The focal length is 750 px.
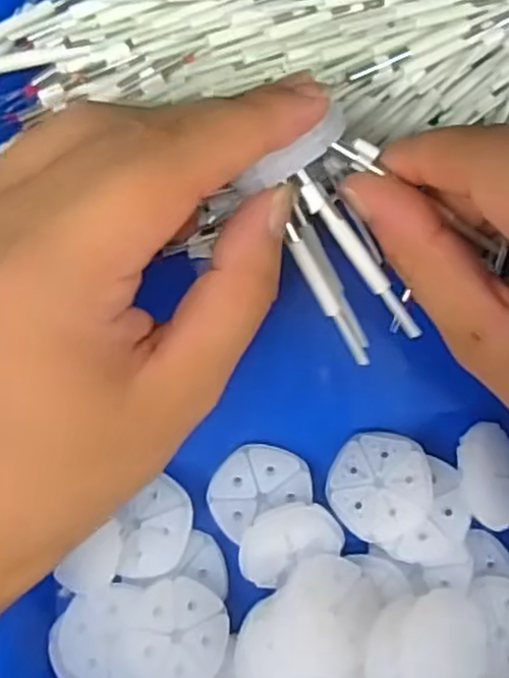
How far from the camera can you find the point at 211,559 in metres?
0.29

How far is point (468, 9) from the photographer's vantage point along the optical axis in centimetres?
25.2

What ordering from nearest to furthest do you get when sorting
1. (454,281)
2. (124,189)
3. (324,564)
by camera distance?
(124,189) → (454,281) → (324,564)

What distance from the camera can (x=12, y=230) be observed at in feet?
0.58

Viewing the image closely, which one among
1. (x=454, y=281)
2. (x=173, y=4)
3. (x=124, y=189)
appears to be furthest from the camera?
(x=173, y=4)

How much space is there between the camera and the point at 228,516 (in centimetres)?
28.4

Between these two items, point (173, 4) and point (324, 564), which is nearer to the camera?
point (173, 4)

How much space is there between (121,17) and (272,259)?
0.10 meters

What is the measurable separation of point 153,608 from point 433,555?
10.2 centimetres

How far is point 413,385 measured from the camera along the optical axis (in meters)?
0.29

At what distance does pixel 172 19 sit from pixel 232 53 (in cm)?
2.2

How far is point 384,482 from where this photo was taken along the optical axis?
27.5cm

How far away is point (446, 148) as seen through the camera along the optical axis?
0.640 ft

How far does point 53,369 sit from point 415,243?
0.10 m

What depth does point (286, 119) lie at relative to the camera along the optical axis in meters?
0.19

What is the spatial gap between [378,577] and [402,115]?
169mm

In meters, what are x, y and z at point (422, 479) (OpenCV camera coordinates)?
(0.062, 0.051, 0.272)

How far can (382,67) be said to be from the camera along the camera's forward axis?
24.9cm

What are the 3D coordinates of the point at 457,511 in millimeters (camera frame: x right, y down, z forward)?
(75, 63, 272)

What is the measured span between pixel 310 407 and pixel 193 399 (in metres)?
0.10

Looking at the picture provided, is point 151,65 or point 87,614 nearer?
point 151,65

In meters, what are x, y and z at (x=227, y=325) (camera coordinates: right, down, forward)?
(-0.007, -0.004, 0.201)

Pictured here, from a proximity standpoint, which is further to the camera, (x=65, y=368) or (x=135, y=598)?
(x=135, y=598)
